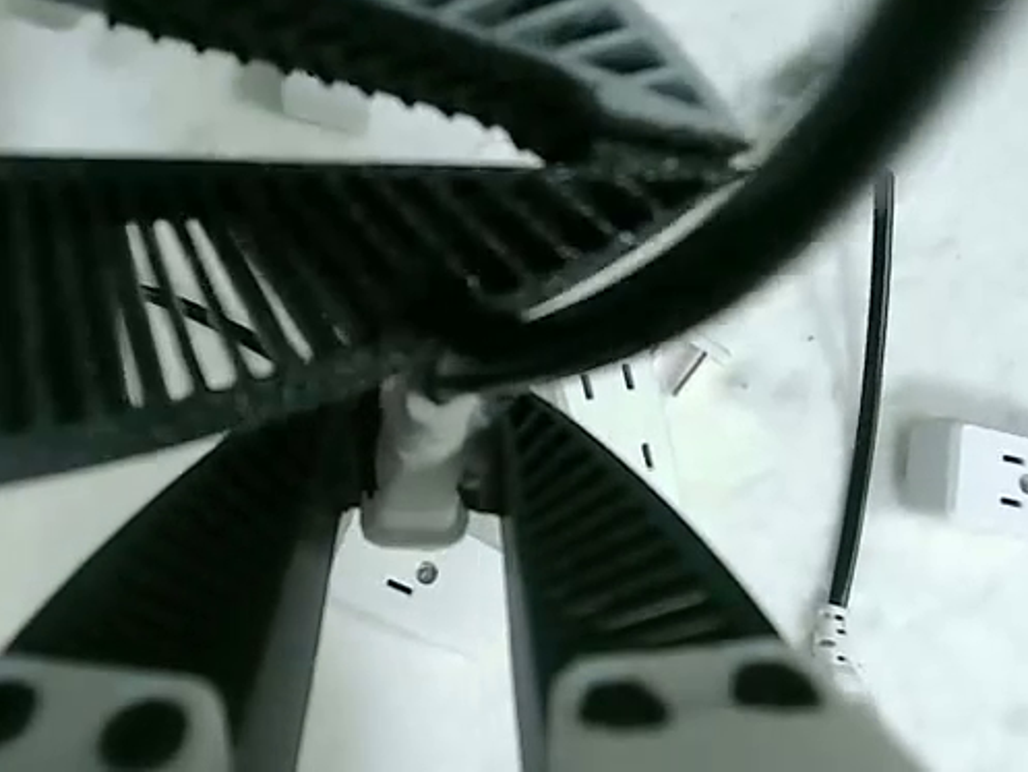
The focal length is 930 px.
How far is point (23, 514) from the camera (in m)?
0.241
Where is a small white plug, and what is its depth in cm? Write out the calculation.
Pixel: (414, 483)
Edges: (374, 458), (463, 479)
Size in the image = sqrt((463 - 374)^2 + (479 - 458)^2) = 91 px
Physical size ≈ 1.2 cm
Distance = focal length * physical size / size in the image = 930 * 1.2 / 91 = 12.3 cm
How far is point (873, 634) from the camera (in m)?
0.266
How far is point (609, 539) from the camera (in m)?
0.099
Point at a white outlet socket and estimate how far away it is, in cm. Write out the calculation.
Pixel: (1004, 479)
Edges: (990, 530), (1011, 433)
Size in the image = sqrt((1011 - 990)^2 + (530 - 433)^2) = 99 px
Physical size ≈ 2.8 cm
Distance = focal length * physical size / size in the image = 930 * 2.8 / 99 = 26.3 cm
